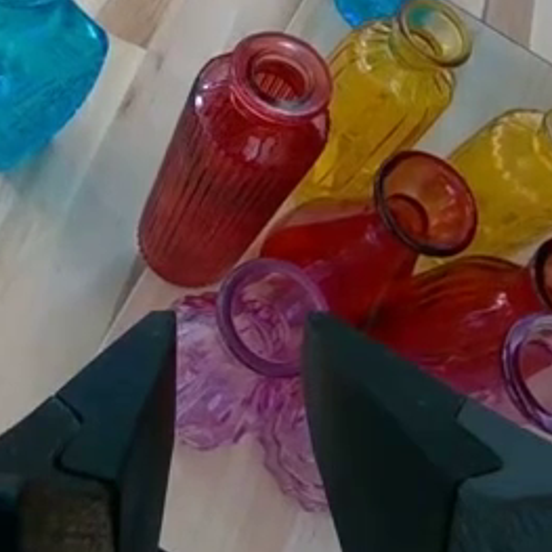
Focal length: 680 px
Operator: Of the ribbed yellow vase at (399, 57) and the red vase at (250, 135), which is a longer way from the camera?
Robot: The farther one is the ribbed yellow vase.
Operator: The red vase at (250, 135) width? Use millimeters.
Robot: Probably around 49 mm.
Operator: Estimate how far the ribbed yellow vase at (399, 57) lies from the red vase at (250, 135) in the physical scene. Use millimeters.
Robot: Close to 95 mm.
